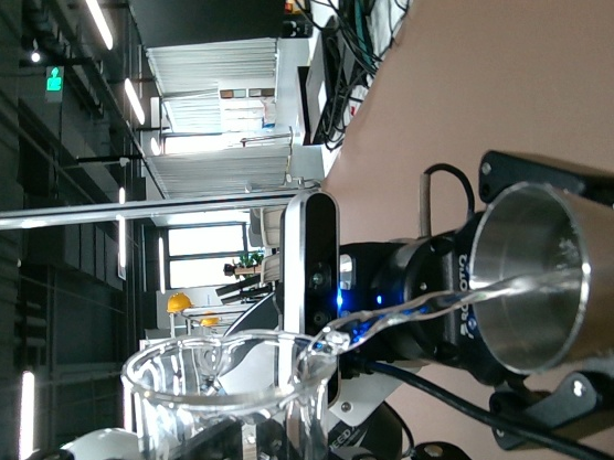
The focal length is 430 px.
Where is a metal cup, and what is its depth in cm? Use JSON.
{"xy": [539, 228], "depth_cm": 16.2}
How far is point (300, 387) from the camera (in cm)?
10.0
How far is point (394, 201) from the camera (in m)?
0.738
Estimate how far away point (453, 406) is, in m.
0.192
